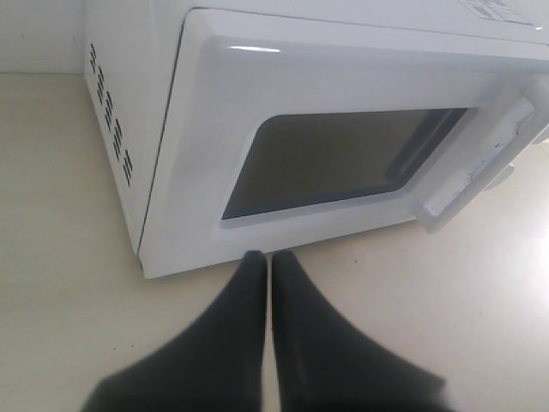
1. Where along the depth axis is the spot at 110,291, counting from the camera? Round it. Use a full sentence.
Measured from the camera, the spot at 110,291 is 38 cm away.
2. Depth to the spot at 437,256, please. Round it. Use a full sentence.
From the viewpoint of this photo, the spot at 437,256 is 54 cm away.
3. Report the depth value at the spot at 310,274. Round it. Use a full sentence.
Along the camera's viewing axis, the spot at 310,274 is 46 cm out.
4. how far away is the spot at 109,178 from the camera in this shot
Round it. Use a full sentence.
The spot at 109,178 appears at a camera distance of 46 cm.
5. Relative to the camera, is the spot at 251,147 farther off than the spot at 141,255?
no
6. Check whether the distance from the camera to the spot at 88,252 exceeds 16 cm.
yes
